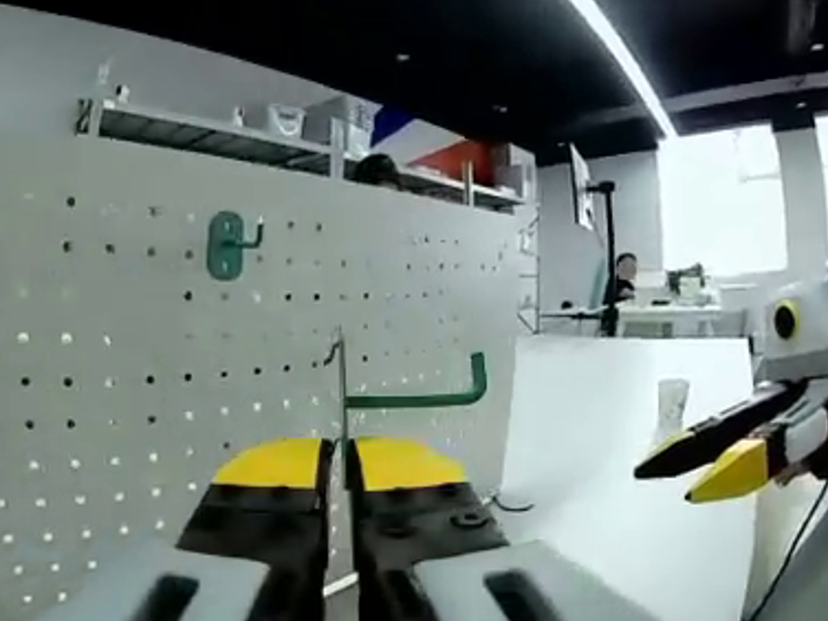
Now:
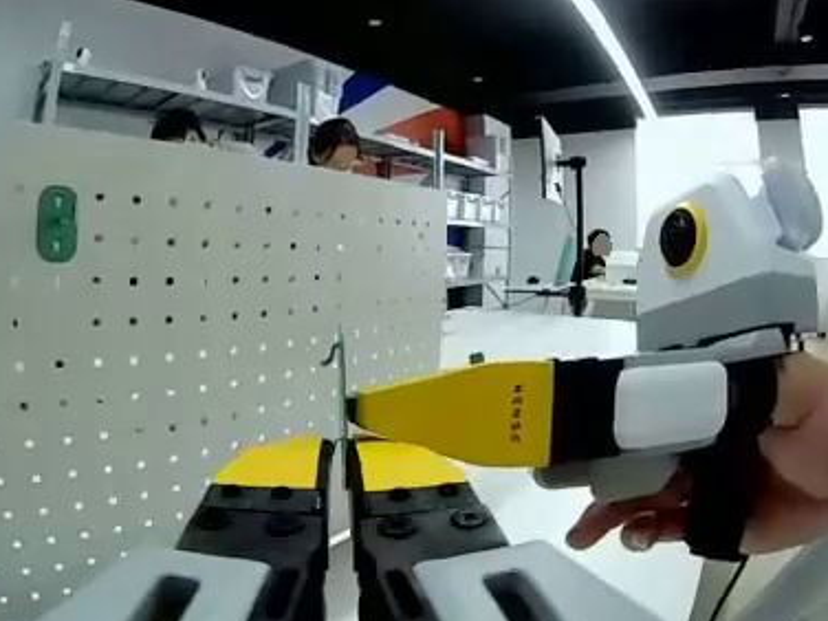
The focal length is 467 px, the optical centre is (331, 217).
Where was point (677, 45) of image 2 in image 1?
[694, 63]
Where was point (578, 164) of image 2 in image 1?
[607, 188]
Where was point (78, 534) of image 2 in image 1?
hidden
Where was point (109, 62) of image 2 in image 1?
[146, 100]
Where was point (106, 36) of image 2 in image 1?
[140, 76]
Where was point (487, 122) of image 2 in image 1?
[513, 151]
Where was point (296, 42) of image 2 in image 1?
[327, 79]
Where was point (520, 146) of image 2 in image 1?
[548, 173]
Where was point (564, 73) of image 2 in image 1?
[586, 99]
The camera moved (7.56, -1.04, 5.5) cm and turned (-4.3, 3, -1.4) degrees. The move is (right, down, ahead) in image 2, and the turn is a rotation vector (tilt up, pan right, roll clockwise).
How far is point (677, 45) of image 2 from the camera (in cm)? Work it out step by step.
Match in image 1: (694, 63)
Lens distortion: too large to triangulate
Estimated depth ≈ 327.0 cm
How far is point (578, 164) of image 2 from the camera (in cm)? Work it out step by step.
Match in image 1: (607, 188)
Lens distortion: too large to triangulate
Estimated depth ≈ 204.3 cm
